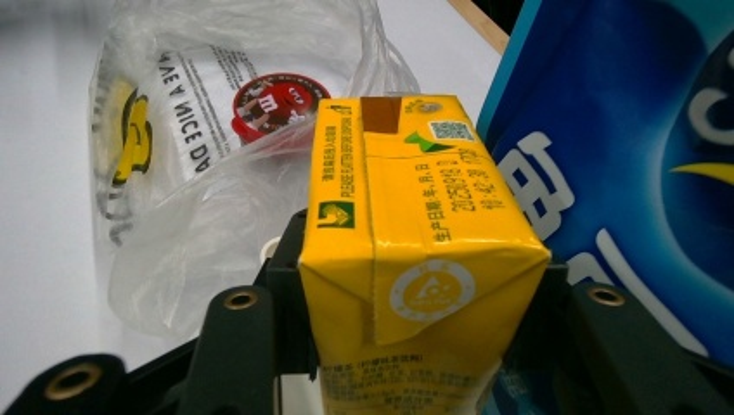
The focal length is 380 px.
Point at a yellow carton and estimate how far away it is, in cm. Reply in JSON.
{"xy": [424, 256], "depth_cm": 6.4}
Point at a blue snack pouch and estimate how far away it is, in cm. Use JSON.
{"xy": [605, 127], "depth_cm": 10.4}
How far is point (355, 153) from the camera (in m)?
0.086
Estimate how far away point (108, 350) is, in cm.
22.0
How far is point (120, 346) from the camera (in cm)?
22.2
